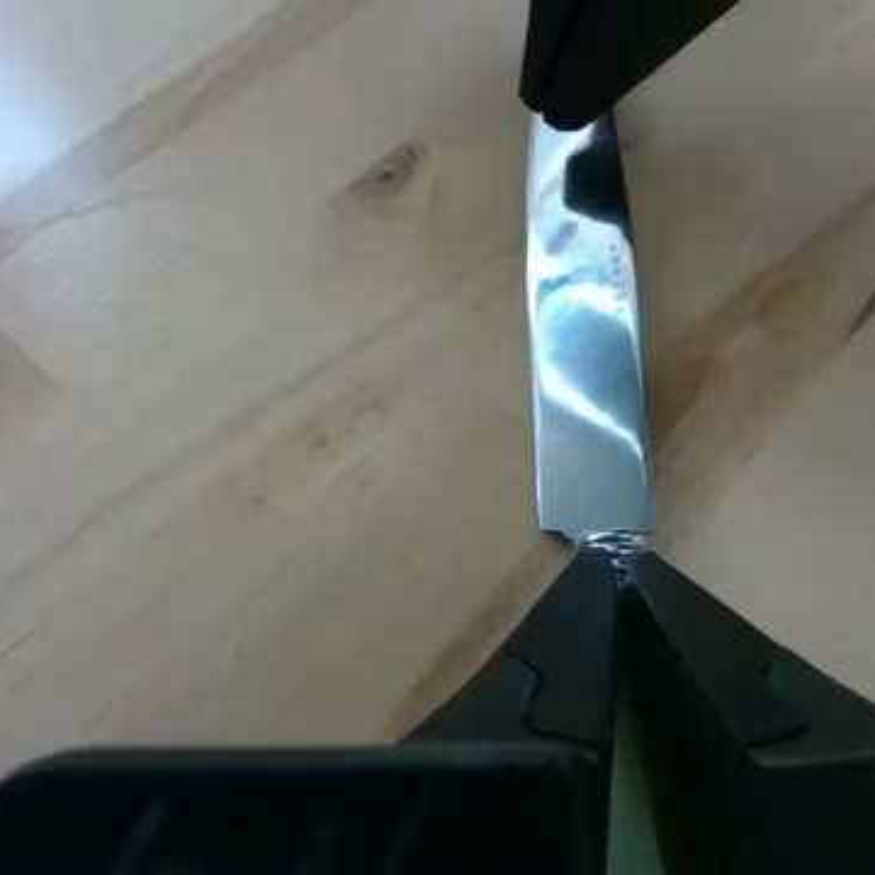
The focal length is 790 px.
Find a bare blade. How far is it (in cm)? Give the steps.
Location: (584, 329)
Edges: (531, 331), (637, 324)
Size in pixels = √((637 − 531)² + (331 − 324)²) = 106 px
Real size ≈ 1.8 cm
Depth = focal length × real size ÷ size in pixels = 790 × 1.8 ÷ 106 = 13.4 cm
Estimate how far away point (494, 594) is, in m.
0.120
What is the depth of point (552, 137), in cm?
14.6
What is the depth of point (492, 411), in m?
0.131
